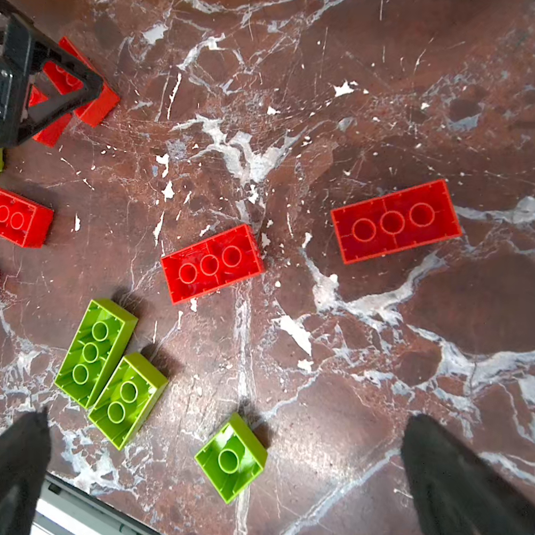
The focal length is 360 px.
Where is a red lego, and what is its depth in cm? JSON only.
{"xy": [402, 220], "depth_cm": 20.9}
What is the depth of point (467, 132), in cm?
22.4
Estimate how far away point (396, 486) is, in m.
0.214
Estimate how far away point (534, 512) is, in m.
0.061
